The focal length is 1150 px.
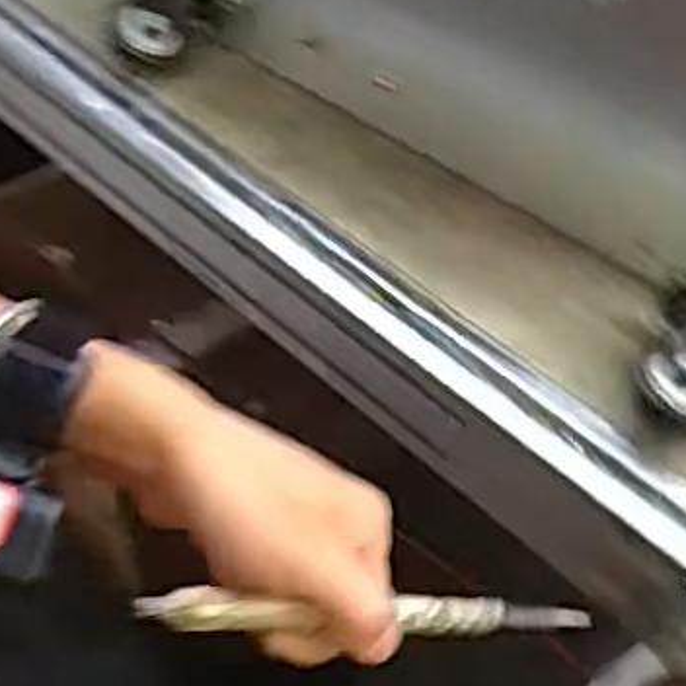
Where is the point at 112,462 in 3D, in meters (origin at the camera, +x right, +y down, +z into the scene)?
(-0.082, 0.042, 0.402)

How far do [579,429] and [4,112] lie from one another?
49.2cm

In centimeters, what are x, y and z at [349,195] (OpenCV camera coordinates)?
(0.4, -8.5, 67.1)

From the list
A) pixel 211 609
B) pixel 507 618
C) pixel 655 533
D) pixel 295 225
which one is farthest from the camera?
pixel 295 225

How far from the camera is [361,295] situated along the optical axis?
2.044 feet

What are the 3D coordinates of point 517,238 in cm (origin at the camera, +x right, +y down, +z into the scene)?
(9.7, -5.8, 64.0)

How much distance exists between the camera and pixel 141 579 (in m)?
1.15

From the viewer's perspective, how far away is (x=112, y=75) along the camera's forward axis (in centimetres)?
73.6

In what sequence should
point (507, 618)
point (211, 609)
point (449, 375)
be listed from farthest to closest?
point (449, 375), point (507, 618), point (211, 609)

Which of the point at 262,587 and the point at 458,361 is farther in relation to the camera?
the point at 458,361

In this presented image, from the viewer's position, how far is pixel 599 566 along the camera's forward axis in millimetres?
640

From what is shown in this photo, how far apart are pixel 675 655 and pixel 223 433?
0.868ft

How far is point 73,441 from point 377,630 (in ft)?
0.42

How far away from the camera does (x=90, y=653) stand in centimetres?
119.4

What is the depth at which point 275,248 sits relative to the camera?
0.64 metres

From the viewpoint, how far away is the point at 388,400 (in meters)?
0.64

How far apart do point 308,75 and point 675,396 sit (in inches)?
12.59

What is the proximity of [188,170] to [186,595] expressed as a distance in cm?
34.6

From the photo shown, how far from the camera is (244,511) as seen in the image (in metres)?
0.39

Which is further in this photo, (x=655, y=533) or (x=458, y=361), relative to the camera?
(x=458, y=361)

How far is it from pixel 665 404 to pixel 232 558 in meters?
0.24

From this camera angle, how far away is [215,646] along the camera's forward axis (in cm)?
117.6
